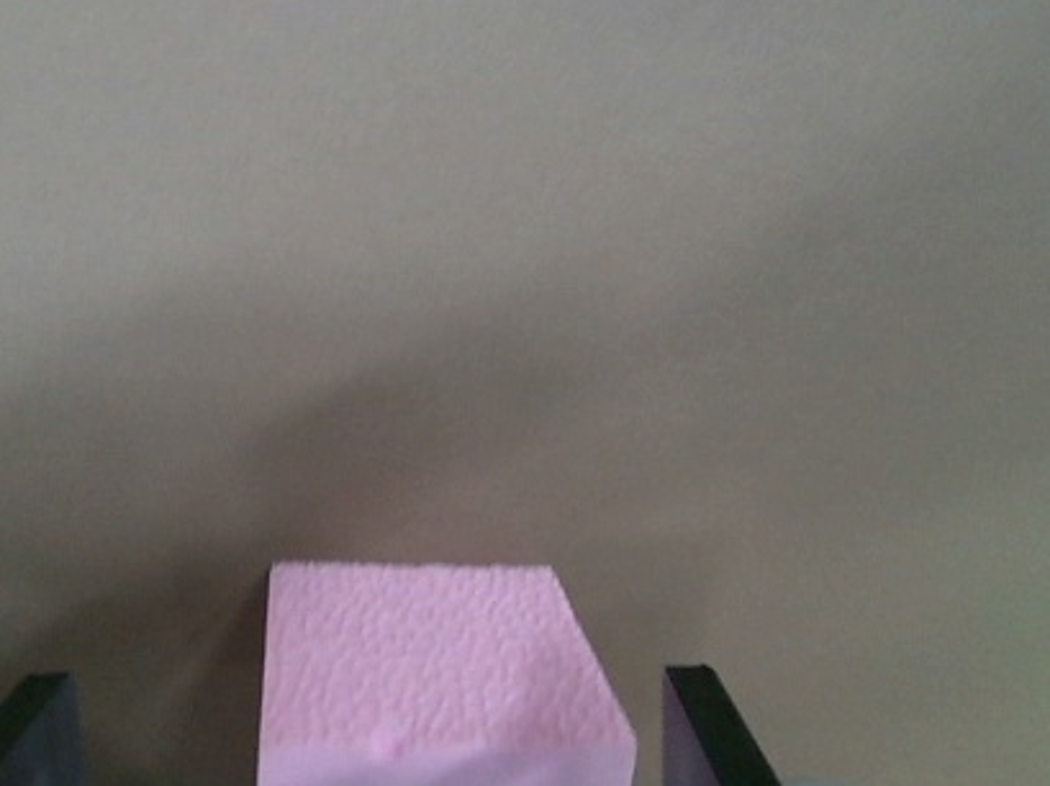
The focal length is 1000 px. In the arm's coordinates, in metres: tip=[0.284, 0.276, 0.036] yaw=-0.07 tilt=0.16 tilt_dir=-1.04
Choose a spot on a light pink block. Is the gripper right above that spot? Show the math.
Light pink block: at (447, 738)
Going straight down, the gripper lands at: (373, 672)
Offset right in the picture ~ 0.011 m
Offset up in the picture ~ -0.004 m
Picture right, in the arm's axes = (cos(yaw), sin(yaw)) = (cos(-0.07), sin(-0.07)) = (0.998, -0.070)
Picture up, in the arm's axes = (-sin(yaw), cos(yaw)) = (0.070, 0.998)
Move = offset right * picture right + offset up * picture up = 0.011 * (0.998, -0.070) + (-0.004) * (0.070, 0.998) = (0.011, -0.005) m
New position = tip + move = (0.284, 0.276) + (0.011, -0.005) = (0.295, 0.271) m
Distance to move = sqrt(0.011**2 + (-0.005)**2) = 0.012 m
Lined up (within 0.02 m)? 0.012 < 0.02, so yes
